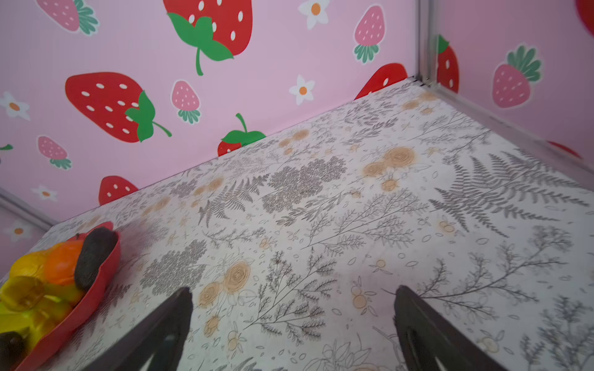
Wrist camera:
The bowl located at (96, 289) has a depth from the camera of 11.9 inches.
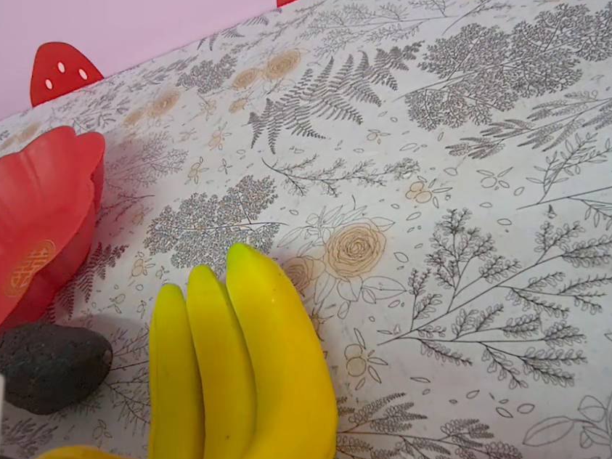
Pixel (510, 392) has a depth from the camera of 8.6 inches.
